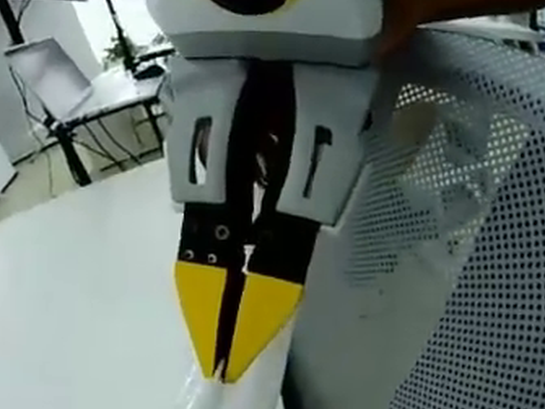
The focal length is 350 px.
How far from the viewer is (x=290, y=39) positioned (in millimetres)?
111

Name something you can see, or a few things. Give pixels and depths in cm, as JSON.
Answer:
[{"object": "resealable bag", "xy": [207, 400], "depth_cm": 12.9}, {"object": "white table", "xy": [20, 364], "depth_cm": 31.0}]

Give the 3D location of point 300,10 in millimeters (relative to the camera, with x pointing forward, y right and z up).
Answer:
(99, 12, 63)

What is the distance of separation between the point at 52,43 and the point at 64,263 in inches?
31.41

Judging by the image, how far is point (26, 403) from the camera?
262 millimetres

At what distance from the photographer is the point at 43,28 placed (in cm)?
341.7

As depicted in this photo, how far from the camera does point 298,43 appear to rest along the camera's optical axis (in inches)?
4.42

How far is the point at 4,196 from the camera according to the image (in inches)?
133.21

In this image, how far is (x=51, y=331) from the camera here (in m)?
0.353

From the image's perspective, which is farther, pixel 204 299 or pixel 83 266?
pixel 83 266

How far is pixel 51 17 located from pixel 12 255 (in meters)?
4.477

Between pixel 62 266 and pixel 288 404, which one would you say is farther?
pixel 62 266

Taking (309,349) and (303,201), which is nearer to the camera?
(303,201)

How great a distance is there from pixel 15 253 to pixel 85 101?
0.489 meters

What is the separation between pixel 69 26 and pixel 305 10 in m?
4.864

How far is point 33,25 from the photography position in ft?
10.968

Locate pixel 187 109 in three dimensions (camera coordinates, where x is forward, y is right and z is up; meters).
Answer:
(0.134, -0.033, 0.039)

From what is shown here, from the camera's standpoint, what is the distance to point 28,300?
16.23 inches
